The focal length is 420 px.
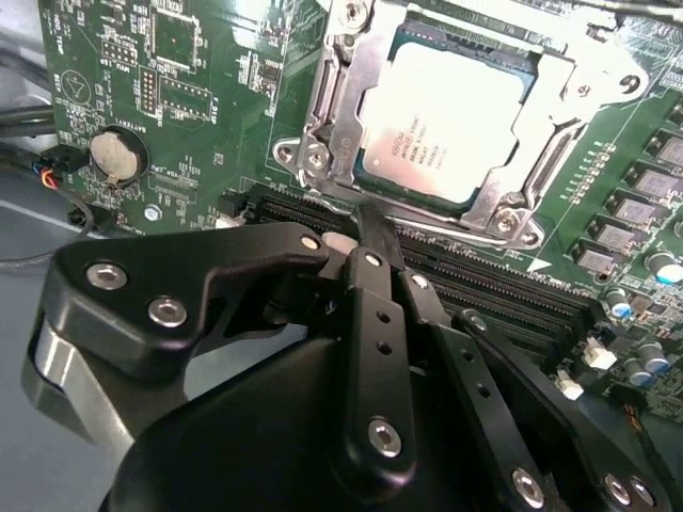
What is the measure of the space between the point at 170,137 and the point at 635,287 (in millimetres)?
187

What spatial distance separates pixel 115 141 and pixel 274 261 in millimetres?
107

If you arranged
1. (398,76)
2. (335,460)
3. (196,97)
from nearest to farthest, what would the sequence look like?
(335,460)
(398,76)
(196,97)

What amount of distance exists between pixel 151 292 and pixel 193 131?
0.11m

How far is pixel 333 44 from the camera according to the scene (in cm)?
12.9

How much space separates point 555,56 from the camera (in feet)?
0.39

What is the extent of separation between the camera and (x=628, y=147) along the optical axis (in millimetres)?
132

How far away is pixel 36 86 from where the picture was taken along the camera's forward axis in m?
0.18

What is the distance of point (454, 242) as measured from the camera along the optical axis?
16.2cm

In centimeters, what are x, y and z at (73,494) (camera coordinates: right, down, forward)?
(-7.2, 6.5, 11.3)

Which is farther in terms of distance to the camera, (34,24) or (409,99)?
(34,24)

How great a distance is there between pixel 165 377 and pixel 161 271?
2.0 centimetres

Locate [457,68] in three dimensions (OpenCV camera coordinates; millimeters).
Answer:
(34, -54, 123)

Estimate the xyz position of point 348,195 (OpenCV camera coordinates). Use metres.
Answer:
(0.003, -0.022, 0.160)

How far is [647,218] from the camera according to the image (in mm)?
135

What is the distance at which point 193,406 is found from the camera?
63mm

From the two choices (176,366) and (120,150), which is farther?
(120,150)

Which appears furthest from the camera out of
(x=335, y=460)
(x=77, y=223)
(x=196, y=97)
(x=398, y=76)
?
(x=77, y=223)

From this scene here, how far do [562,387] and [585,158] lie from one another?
0.09 meters

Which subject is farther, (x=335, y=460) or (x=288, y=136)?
(x=288, y=136)

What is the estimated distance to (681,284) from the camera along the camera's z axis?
15.3 cm

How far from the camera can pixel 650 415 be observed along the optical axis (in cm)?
19.0
